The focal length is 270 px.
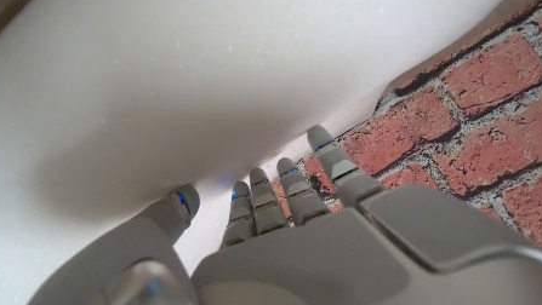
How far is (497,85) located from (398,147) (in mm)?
116

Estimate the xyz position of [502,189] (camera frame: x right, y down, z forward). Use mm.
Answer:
(249, 38, 337)

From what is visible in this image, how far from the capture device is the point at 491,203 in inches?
13.29

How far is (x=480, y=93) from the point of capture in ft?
1.157

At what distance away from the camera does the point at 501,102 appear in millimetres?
348

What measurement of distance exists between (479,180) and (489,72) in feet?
0.379

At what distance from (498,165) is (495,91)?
77 mm

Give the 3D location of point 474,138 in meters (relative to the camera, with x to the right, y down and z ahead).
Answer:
(0.228, -0.014, 0.348)

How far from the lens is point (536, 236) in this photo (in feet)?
1.068

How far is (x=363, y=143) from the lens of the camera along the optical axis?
374 millimetres

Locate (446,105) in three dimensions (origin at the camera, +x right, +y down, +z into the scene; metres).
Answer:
(0.204, -0.050, 0.358)

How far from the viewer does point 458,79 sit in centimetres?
35.9

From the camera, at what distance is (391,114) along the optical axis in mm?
370

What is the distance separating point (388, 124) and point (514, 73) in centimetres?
13.2

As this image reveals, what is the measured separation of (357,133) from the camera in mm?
377

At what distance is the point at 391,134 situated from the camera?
14.48 inches
